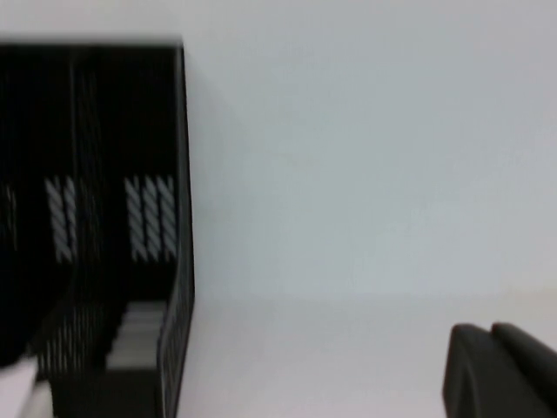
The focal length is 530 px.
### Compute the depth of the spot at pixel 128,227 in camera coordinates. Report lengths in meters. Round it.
0.58 meters

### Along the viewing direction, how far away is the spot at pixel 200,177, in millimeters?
592 millimeters

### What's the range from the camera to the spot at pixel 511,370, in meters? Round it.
0.09 meters

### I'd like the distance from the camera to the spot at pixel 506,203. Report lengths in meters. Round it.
0.62 meters

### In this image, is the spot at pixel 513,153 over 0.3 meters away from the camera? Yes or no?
yes

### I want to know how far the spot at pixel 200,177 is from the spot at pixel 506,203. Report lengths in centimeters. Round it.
35 centimeters

